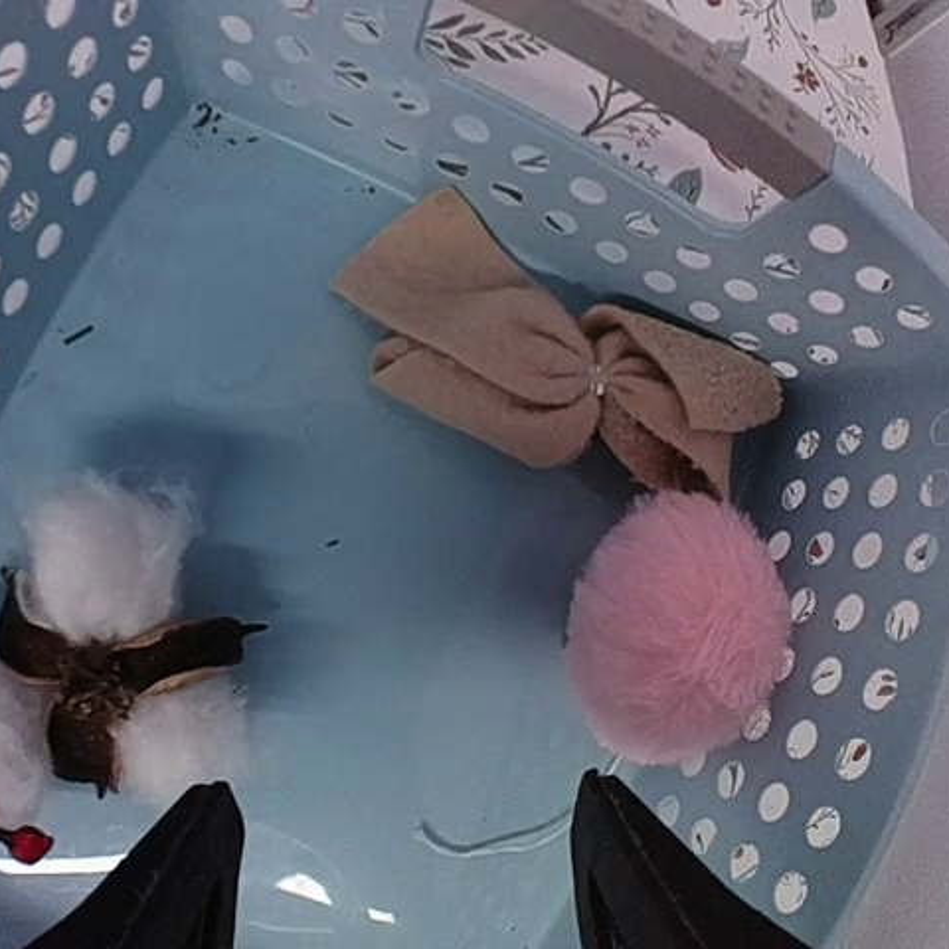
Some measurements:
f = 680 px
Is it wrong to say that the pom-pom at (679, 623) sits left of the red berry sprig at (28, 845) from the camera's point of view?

Yes.

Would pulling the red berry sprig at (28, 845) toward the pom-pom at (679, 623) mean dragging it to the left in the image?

No.

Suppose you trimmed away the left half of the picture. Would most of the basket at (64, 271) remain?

No.

